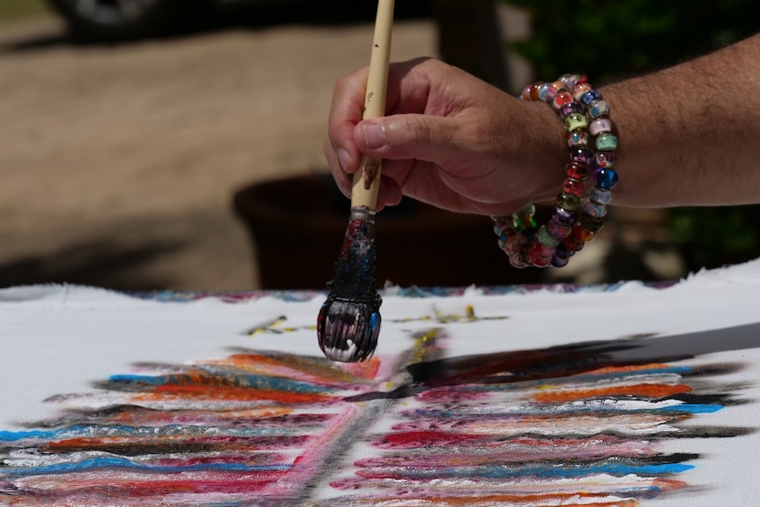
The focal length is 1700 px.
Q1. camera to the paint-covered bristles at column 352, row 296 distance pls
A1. I'd say 74.7 centimetres.

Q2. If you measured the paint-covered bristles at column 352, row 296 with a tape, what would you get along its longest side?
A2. Best guess, 6.8 centimetres.

